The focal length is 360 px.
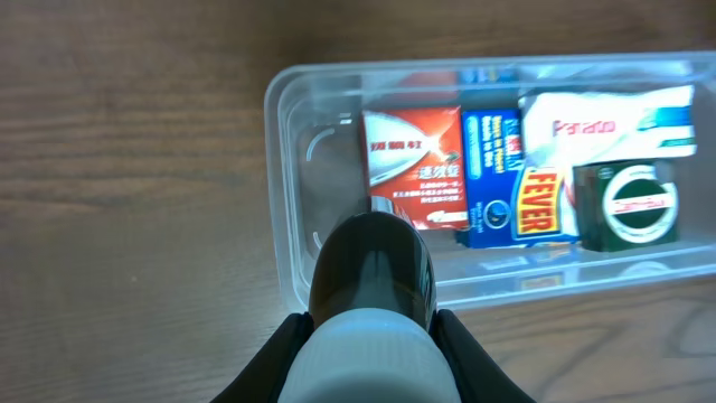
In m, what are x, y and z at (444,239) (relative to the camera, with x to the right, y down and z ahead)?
(0.067, 0.030, 0.292)

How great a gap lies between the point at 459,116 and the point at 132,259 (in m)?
0.256

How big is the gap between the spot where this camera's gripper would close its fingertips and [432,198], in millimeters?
167

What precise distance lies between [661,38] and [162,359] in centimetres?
49.2

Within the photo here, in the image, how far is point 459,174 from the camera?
25.4 centimetres

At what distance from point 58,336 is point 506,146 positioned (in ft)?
1.138

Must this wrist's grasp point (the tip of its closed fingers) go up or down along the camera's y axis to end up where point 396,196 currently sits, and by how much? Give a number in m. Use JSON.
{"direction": "up", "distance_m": 0.038}

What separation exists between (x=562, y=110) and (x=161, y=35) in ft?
0.953

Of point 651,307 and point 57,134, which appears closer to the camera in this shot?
point 57,134

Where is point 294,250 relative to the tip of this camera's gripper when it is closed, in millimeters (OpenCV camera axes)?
(-50, 3, 182)

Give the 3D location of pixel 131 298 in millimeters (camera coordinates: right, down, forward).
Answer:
(-167, 70, 261)

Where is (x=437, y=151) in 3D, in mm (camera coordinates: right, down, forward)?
(53, -35, 253)

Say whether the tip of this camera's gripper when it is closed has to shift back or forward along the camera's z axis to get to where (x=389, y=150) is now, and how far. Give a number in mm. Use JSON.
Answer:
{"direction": "forward", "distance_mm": 154}

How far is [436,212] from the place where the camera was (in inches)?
9.87

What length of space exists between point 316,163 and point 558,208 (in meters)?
0.185

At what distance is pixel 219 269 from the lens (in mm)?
270

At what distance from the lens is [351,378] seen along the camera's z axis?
60 millimetres

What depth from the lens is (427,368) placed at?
2.49 inches

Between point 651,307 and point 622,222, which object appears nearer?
point 622,222

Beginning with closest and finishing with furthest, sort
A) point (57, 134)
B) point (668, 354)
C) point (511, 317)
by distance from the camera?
point (57, 134), point (511, 317), point (668, 354)

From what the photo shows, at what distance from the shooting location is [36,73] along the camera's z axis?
25.0 cm

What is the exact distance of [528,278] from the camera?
0.300 meters

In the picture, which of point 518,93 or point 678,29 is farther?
point 678,29

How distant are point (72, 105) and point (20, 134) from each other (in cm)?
3.9

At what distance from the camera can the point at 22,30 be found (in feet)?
0.816

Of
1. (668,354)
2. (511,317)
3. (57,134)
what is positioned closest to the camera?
(57,134)

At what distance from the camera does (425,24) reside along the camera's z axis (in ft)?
0.949
